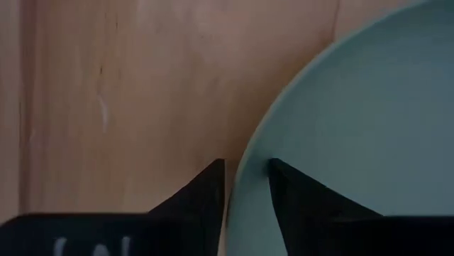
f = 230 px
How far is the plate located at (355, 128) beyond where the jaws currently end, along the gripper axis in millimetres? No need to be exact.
Along the tool axis, the plate located at (355, 128) sits beyond the tool tip by 6 millimeters.
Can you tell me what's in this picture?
A dim, slightly blurry close-up shows part of a pale, plate-like object on a brown wooden surface, with dark gripper fingers at the bottom.
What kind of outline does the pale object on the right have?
Its visible edge is a smooth curve, like part of a circle.
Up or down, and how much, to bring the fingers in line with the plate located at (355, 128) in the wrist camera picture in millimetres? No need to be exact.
On the wrist cam picture, the plate located at (355, 128) is away from where the fingers aim, vertically, by 19 millimeters up.
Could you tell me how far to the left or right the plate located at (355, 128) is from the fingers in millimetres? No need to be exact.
Seen from the wrist camera, the plate located at (355, 128) is offset from the fingertips by 50 millimeters right.
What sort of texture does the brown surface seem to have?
Streaky wood grain
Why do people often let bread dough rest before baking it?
Resting gives the yeast time to make gas, so the dough rises and the bread turns out lighter.
